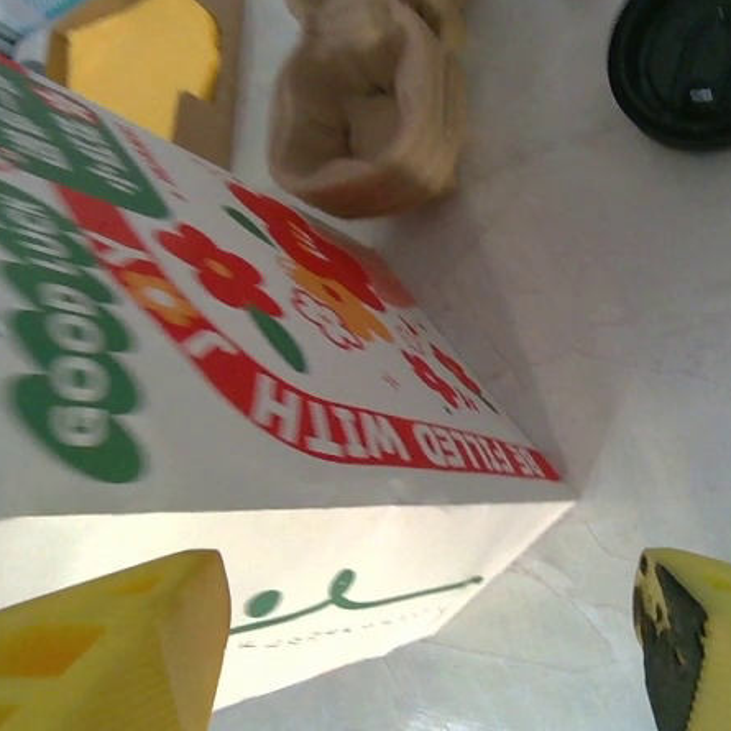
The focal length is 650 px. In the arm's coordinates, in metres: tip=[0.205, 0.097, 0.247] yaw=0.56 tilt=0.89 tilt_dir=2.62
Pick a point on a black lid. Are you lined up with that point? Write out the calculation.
Black lid: pixel (717, 41)
Spot straight below the gripper: (692, 548)
Error right in the picture: about 0.045 m
Error up in the picture: about 0.227 m
Picture right, in the arm's axes = (cos(yaw), sin(yaw)) = (cos(0.56), sin(0.56)) = (0.847, 0.531)
Picture up, in the arm's axes = (-sin(yaw), cos(yaw)) = (-0.531, 0.847)
Move = error right * picture right + error up * picture up = 0.045 * (0.847, 0.531) + 0.227 * (-0.531, 0.847) = (-0.082, 0.216) m
Goal = tip + move = (0.205, 0.097) + (-0.082, 0.216) = (0.123, 0.313) m
Distance to move = sqrt((-0.082)^2 + 0.216^2) = 0.231 m
Lined up (within 0.02 m)? 0.231 >= 0.02, so no
